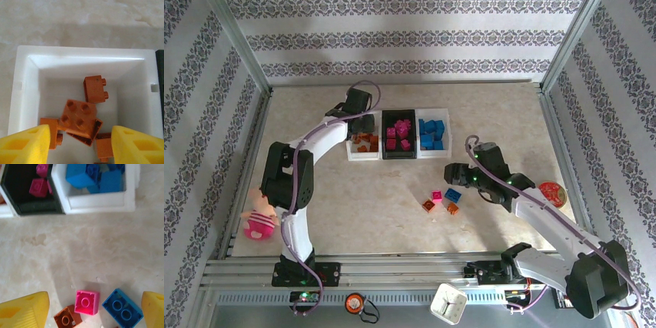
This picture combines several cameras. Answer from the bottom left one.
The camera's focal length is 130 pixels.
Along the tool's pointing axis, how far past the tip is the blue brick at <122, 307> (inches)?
2.4
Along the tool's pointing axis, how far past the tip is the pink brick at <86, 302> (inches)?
3.0
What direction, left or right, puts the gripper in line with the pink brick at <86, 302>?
left
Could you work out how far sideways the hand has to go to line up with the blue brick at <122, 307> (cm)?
3.8 to the right
